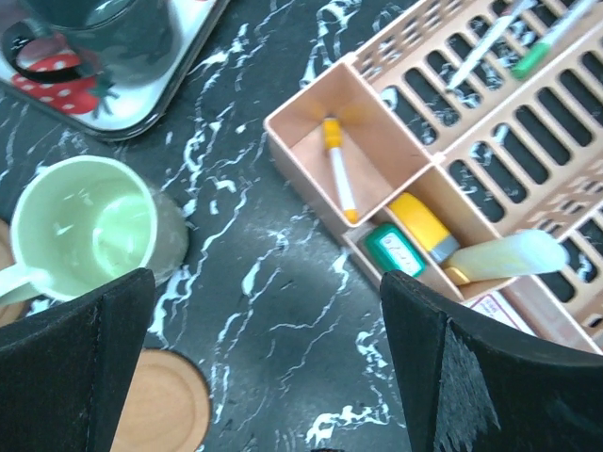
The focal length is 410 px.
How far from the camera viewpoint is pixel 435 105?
1.101ft

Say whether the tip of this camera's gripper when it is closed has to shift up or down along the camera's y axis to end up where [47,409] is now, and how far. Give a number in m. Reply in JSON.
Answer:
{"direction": "down", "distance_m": 0.018}

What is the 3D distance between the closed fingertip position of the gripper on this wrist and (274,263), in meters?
0.17

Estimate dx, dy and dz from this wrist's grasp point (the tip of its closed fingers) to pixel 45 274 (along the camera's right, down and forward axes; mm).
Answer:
(-141, 10, 90)

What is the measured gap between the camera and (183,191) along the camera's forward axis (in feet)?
1.07

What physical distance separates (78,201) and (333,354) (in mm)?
215

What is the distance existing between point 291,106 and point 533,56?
8.28 inches

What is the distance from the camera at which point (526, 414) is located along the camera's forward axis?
63 mm

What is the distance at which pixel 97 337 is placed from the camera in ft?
0.34

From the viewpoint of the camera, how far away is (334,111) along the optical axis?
0.32 metres

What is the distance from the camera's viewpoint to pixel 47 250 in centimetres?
24.9

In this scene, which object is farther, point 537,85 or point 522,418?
point 537,85

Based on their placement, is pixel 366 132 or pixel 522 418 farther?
pixel 366 132

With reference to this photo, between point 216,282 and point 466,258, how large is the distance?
0.597 feet

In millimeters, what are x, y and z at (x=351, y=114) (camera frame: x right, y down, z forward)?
(35, -79, 292)

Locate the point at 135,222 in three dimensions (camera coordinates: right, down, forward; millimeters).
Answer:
(-125, -2, 302)

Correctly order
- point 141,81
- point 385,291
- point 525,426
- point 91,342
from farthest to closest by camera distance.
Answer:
point 141,81 → point 385,291 → point 91,342 → point 525,426

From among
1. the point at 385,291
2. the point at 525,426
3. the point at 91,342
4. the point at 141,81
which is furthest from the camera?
the point at 141,81

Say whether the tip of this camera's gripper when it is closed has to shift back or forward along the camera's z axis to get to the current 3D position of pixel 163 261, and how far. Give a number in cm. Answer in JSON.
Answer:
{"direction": "forward", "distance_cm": 11.5}

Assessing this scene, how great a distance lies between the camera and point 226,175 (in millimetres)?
328

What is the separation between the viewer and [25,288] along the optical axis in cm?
25.1

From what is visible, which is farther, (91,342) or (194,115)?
(194,115)

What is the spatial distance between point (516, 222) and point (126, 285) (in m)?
0.30

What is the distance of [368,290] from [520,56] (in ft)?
0.75

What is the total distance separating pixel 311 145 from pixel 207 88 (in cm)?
9.9

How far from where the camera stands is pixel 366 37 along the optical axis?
343mm

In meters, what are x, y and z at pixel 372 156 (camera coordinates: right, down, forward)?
(0.054, -0.053, 0.316)
